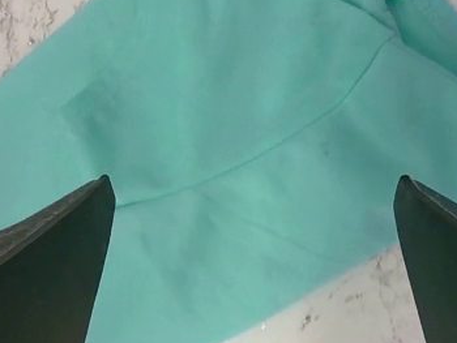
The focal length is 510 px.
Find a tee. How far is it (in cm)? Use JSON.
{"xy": [236, 107], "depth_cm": 27.8}
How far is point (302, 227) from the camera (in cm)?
26.7
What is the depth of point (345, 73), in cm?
26.0
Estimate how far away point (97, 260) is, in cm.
13.5
